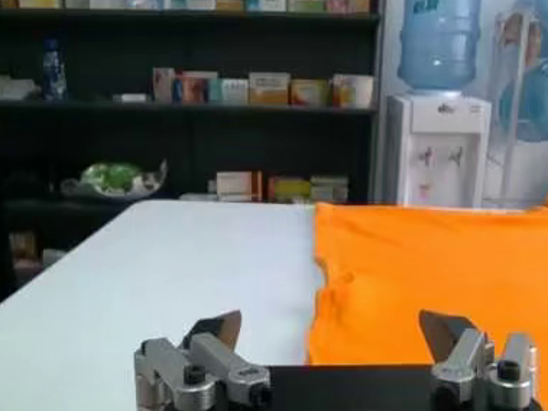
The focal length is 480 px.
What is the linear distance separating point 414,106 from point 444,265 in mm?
1123

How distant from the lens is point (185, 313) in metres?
0.41

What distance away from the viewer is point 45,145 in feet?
6.74

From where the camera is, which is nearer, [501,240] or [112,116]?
[501,240]

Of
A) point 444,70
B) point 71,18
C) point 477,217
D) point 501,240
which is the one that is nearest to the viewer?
point 501,240

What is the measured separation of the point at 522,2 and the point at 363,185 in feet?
2.86

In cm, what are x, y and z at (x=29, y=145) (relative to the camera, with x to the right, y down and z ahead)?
(-101.2, -24.9, 206.1)

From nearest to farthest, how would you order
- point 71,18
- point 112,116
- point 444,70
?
point 444,70 → point 71,18 → point 112,116

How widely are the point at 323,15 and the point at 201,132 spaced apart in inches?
26.88

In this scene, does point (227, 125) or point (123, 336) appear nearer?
point (123, 336)

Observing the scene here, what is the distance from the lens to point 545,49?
154.3 centimetres

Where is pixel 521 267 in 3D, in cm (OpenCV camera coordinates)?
(25.9, 6.4, 47.5)

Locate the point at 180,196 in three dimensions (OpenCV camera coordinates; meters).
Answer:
(-0.382, -0.038, 1.999)

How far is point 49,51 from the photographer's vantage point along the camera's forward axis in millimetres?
1769

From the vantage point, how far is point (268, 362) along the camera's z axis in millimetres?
336

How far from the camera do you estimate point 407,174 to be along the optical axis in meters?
1.59

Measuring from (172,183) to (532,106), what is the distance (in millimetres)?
1409

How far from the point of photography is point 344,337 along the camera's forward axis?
35.7 centimetres

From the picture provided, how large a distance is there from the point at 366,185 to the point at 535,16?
32.92 inches

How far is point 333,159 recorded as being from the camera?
76.28 inches

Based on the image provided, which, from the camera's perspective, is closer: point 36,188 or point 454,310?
point 454,310

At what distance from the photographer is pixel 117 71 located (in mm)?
1952

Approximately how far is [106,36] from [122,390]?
1.86 m
